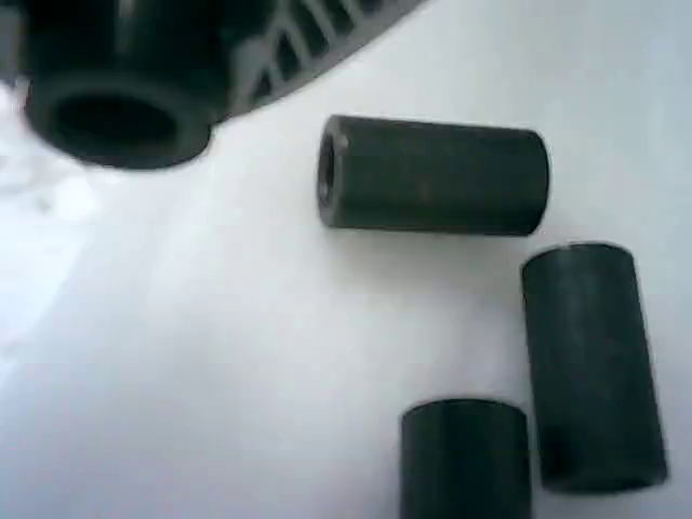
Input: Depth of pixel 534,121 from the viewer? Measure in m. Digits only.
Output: 0.164
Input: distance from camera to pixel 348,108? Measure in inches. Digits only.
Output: 6.4
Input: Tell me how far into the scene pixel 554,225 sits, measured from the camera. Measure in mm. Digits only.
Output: 176
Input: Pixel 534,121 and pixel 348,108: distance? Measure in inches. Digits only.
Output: 2.4
